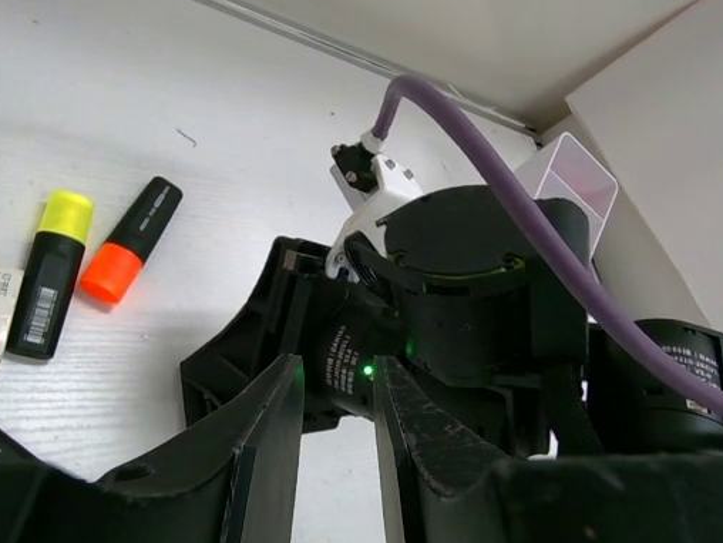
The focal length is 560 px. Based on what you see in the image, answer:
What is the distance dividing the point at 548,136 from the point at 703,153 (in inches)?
9.80

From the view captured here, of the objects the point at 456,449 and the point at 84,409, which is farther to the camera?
the point at 84,409

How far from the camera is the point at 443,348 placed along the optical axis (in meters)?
0.196

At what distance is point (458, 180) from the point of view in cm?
67.8

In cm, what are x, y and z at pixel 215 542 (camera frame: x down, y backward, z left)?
(3.1, -6.1, 1.7)

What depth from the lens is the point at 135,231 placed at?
14.08 inches

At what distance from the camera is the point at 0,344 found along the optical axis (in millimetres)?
279

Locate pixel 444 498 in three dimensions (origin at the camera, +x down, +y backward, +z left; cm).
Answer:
(1.7, -4.1, -0.6)

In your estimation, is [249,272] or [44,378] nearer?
[44,378]

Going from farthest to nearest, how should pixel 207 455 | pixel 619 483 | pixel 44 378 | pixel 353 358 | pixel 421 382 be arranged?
1. pixel 44 378
2. pixel 353 358
3. pixel 421 382
4. pixel 207 455
5. pixel 619 483

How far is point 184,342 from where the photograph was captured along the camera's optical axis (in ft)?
1.177

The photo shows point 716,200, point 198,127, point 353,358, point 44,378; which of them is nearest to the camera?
point 353,358

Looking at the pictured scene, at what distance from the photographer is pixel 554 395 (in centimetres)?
19.1

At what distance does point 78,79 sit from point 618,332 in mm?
401

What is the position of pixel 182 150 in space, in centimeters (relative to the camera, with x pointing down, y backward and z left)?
(-9.3, -43.2, 13.7)

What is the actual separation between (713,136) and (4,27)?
2.605ft

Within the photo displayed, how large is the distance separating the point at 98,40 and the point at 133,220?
16.7cm

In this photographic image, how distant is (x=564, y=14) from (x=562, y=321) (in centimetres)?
66.6

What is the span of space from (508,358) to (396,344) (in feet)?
0.196

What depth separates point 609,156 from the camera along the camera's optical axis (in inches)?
32.49

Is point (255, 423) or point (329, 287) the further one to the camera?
point (329, 287)

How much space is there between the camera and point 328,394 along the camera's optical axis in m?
0.269

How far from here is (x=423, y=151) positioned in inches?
25.90
